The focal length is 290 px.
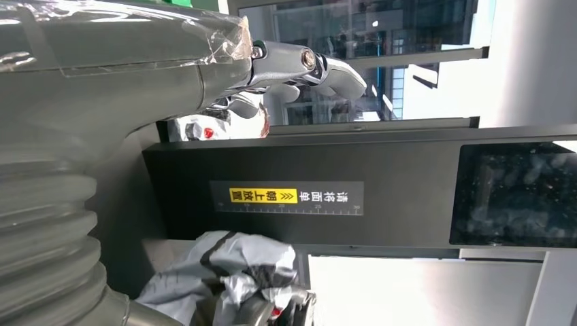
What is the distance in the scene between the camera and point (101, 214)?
0.32 meters
